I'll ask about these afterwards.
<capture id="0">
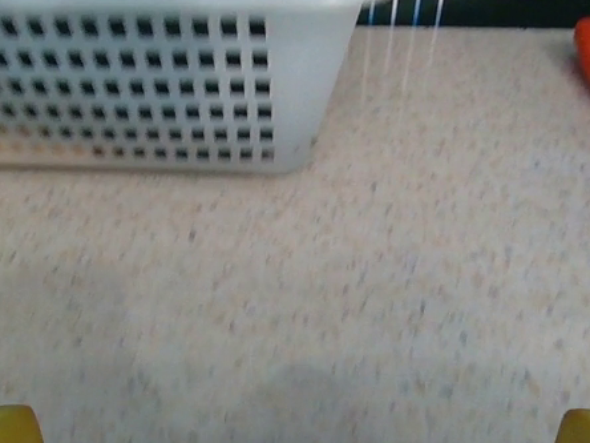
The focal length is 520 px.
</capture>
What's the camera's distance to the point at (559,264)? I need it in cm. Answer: 22.7
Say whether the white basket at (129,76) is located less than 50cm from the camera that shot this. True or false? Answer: true
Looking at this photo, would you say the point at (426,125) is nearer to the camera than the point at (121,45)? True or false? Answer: false
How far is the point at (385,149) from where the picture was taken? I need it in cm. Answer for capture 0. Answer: 29.3
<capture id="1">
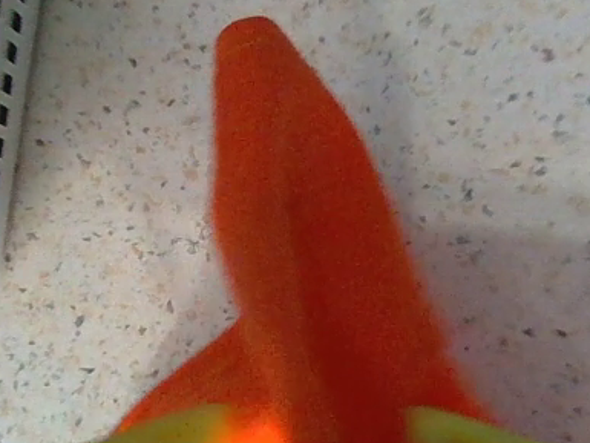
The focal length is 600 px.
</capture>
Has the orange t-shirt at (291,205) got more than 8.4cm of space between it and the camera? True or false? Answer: true
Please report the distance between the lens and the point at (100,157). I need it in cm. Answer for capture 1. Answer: 20.7
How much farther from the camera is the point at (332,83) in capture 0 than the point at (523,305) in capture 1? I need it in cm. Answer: 5.9
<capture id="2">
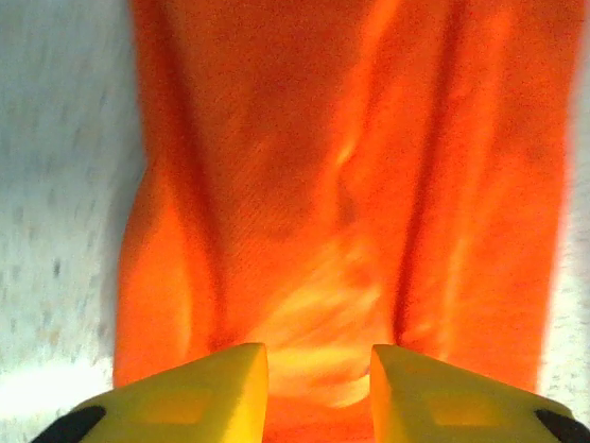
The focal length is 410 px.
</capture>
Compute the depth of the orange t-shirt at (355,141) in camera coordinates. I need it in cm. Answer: 17.1
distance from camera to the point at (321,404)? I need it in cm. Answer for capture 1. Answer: 14.9
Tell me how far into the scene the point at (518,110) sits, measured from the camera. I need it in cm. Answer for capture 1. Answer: 17.1
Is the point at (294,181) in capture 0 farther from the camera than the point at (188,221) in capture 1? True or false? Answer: true
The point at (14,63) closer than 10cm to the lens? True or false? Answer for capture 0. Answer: false
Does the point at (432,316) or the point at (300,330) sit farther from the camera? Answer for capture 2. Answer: point at (432,316)
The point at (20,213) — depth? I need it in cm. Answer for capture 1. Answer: 21.3
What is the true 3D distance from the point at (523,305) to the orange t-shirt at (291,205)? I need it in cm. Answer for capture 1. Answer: 7.0
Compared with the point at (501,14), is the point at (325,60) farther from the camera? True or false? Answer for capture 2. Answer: false
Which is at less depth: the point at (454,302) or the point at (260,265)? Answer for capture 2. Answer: point at (260,265)
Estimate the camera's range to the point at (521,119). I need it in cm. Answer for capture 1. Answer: 17.0
